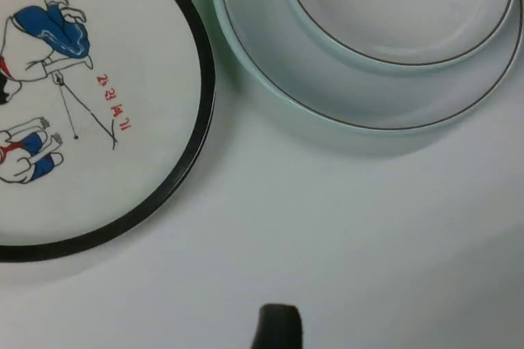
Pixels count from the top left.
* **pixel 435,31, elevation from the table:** 0.019 meters.
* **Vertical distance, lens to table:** 0.317 meters.
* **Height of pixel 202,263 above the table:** 0.000 meters.
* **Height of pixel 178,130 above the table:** 0.015 meters.
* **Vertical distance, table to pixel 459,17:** 0.028 meters.
